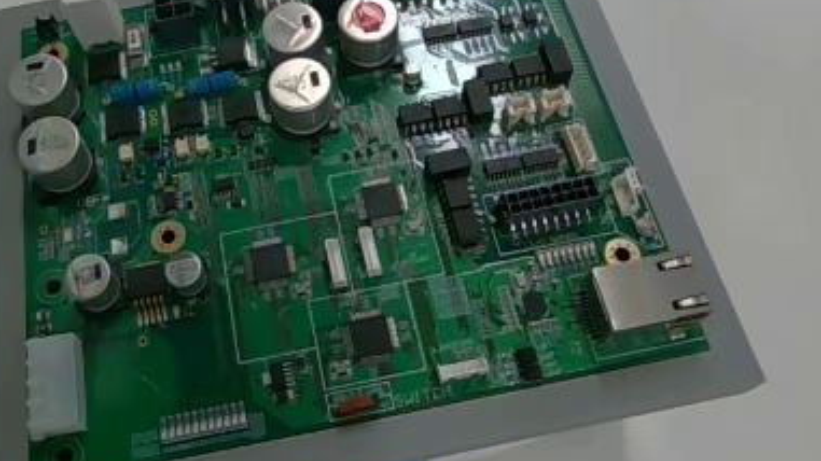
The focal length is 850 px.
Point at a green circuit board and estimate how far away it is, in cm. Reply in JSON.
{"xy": [270, 332], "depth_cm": 22.3}
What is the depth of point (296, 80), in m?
0.242
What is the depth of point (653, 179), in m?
0.232
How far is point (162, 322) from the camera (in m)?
0.227
